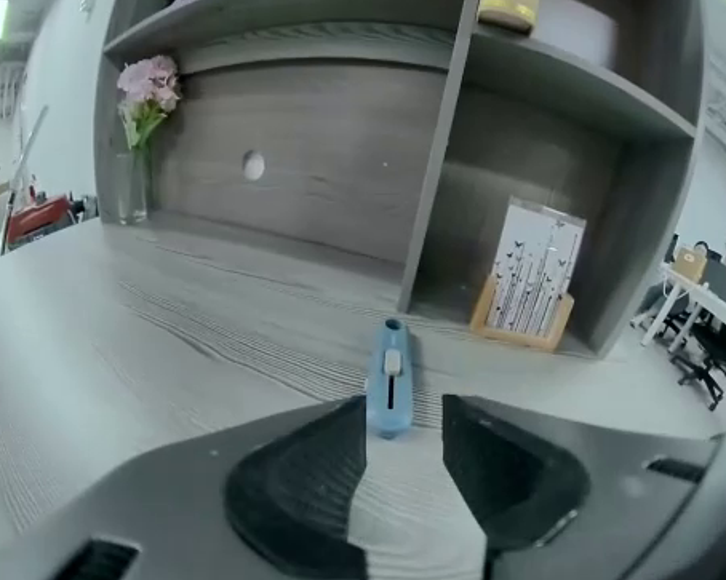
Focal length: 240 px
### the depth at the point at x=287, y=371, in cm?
16.7 cm

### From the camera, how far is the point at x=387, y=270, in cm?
33.2 cm

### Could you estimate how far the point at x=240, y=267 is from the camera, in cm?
29.0 cm

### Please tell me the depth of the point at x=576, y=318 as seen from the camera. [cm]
26.0 cm

